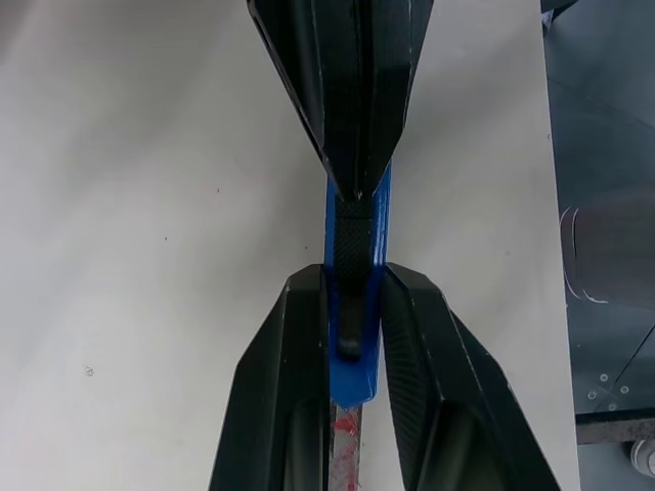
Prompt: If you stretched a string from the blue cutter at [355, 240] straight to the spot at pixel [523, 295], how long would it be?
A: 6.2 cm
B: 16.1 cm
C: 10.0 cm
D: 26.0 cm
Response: A

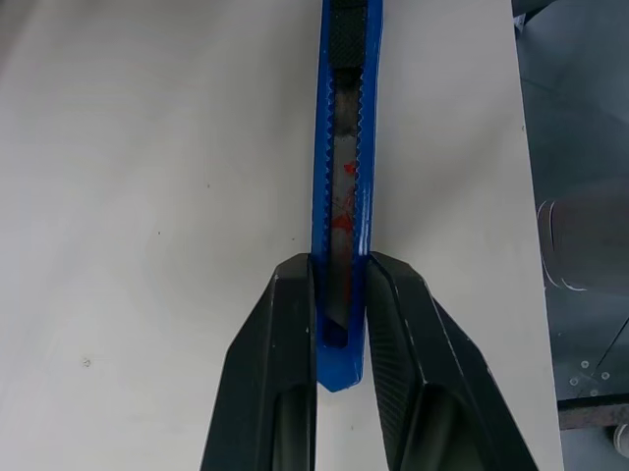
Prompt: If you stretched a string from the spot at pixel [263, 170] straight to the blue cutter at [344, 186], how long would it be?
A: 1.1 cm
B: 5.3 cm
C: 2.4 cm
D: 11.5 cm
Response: C

